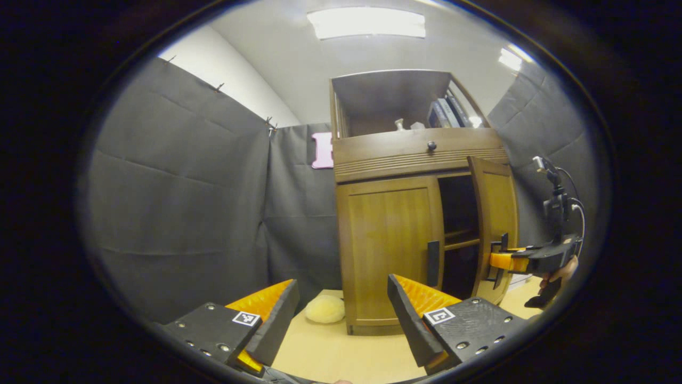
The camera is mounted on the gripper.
Depth order question: does the point at (444, 133) come after the point at (279, 302) going away from the camera?
A) Yes B) No
Answer: A)
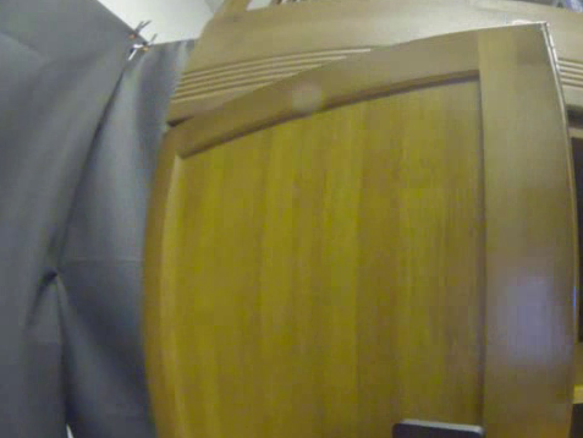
Depth order question: does the point at (282, 190) come after the point at (373, 213) going away from the camera?
A) No B) Yes
Answer: B)
